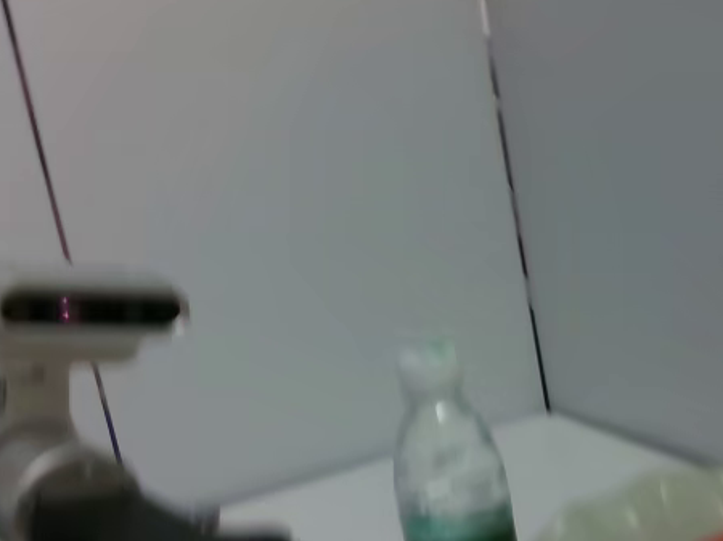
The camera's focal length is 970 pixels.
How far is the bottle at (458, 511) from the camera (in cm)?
49.8
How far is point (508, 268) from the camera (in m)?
0.943
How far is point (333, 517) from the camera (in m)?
0.791
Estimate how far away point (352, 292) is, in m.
0.886
